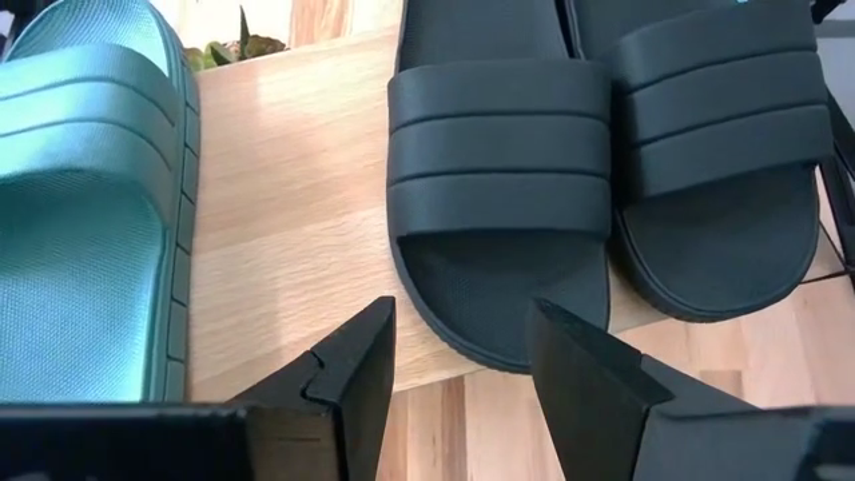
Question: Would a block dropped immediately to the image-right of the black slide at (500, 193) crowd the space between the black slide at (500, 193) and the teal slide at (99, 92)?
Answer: no

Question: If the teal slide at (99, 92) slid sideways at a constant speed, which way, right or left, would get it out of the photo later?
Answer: right

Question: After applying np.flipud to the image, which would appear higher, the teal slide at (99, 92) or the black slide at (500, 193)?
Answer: the black slide

